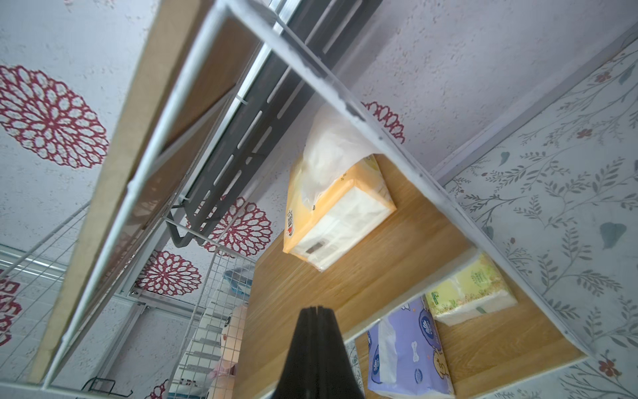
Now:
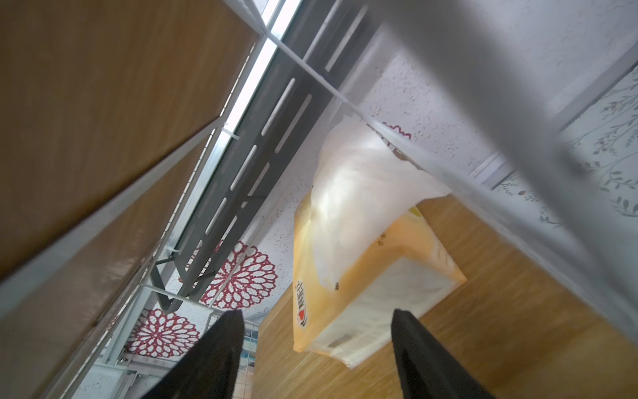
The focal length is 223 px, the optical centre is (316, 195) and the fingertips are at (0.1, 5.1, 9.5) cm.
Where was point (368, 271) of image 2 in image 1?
[333, 197]
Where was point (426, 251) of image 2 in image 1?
[370, 186]
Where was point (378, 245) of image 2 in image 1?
[341, 180]
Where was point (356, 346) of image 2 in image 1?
[325, 253]
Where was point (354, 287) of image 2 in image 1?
[324, 208]
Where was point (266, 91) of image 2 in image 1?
[272, 65]
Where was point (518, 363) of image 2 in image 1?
[412, 248]
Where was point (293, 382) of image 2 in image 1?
[281, 291]
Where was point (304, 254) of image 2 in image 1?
[295, 191]
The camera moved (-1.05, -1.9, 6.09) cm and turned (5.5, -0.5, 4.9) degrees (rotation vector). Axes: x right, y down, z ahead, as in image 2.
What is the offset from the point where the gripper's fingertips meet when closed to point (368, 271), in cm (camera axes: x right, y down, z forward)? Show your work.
Same point in image 1: (333, 197)
Lens distortion: small, but non-square pixels can throw off triangulation
Depth ≈ 10.9 cm
Right of the camera ≈ 2.6 cm
Down from the camera ≈ 3.5 cm
From the fingertips = (right, down, depth) - fingertips = (2.6, 3.5, 10.9) - (0.1, 5.1, 9.5) = (2.5, -1.6, 1.4) cm
Would closing now pinch that exact spot? no
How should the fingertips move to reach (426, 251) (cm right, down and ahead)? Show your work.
Same point in image 1: (370, 186)
Lens distortion: small
With the camera's turn undone = (370, 186) rotated by (-5.5, 0.5, -4.9) degrees = (372, 203)
Disparity in x = 372 - 426 = -54 px
Pixels from centre = 372 - 316 = 56 px
Depth = (focal length × move right - pixels from centre × move ahead) / disparity = (223 × (-1.05) - 56 × 6.09) / (-54) = (-234.15 - 341.04) / (-54) = -575.19 / (-54) = 10.7 cm
Right of the camera ≈ 5.2 cm
Down from the camera ≈ 2.5 cm
From the fingertips = (right, down, depth) - fingertips = (5.2, 2.5, 10.7) - (0.1, 5.1, 9.5) = (5.1, -2.6, 1.2) cm
Would closing now pinch that exact spot? no
